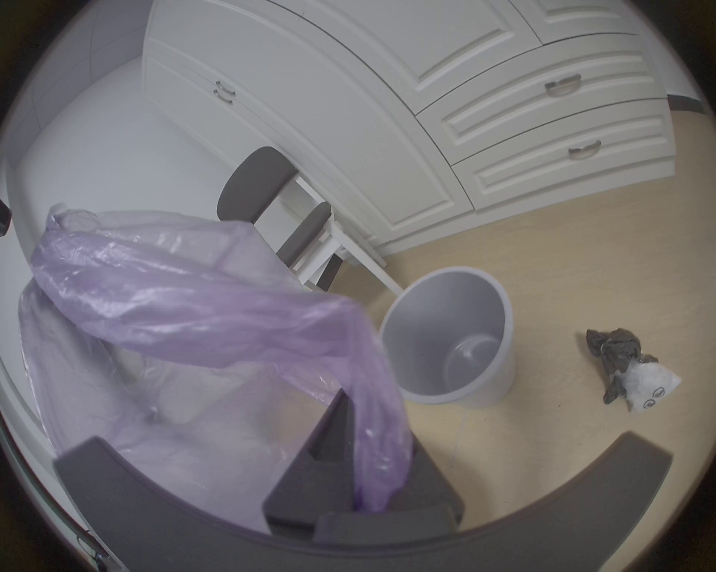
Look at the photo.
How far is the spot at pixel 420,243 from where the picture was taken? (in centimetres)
84.7

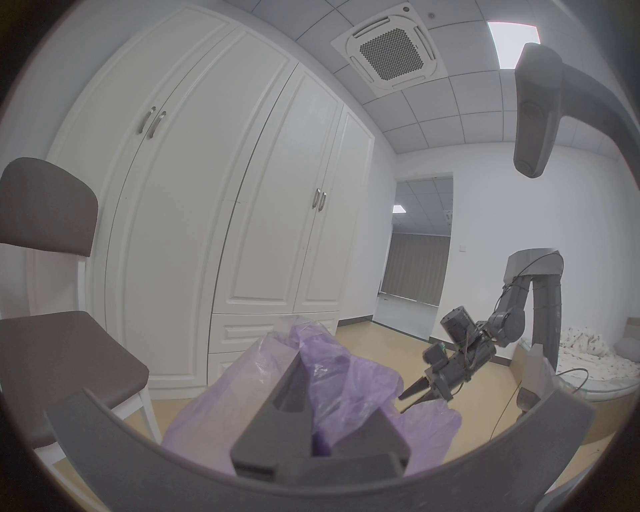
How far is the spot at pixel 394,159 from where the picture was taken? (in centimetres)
260.1

